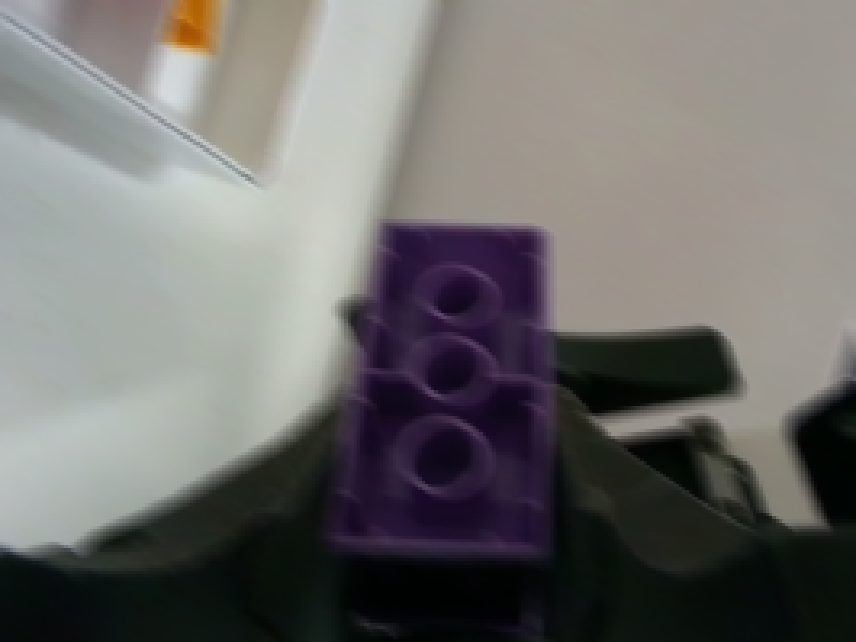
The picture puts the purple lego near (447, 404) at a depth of 5 in.
